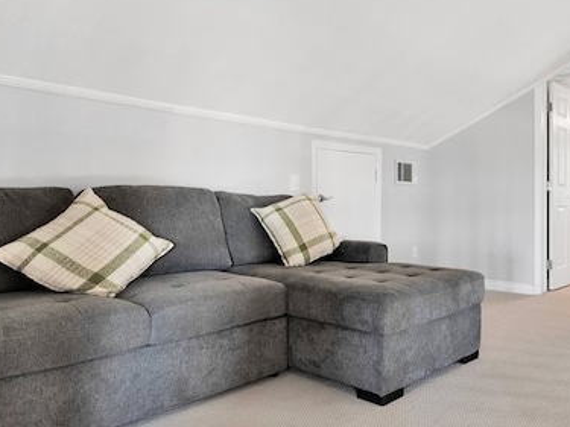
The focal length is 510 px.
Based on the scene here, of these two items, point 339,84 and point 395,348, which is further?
point 339,84

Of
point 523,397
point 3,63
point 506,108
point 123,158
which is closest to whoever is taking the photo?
point 523,397

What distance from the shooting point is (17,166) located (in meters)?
2.67

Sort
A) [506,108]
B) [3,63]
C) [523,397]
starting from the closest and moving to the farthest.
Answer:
[523,397] < [3,63] < [506,108]

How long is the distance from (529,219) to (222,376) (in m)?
3.32

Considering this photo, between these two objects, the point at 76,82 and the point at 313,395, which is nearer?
the point at 313,395

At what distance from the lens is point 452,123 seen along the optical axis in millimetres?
4698

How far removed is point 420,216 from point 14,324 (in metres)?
3.93

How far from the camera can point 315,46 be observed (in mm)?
3093

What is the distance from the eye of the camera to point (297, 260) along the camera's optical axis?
3.02 meters

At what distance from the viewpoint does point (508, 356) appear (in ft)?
8.92

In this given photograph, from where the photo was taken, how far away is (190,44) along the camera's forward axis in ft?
9.20

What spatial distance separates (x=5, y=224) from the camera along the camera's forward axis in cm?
233

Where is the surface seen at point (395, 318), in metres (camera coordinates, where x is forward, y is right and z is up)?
(2.12, 0.47, -0.44)

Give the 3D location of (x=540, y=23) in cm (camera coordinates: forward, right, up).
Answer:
(345, 185, 137)

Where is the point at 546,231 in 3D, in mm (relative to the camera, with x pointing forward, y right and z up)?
(4406, 2383, -169)

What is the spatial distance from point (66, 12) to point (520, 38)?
3000 millimetres

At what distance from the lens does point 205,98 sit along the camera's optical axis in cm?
322

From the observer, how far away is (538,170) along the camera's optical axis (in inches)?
170

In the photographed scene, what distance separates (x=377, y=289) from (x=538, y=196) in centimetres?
287

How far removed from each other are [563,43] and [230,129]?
272cm

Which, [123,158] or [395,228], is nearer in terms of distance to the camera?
[123,158]

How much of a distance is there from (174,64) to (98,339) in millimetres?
1617
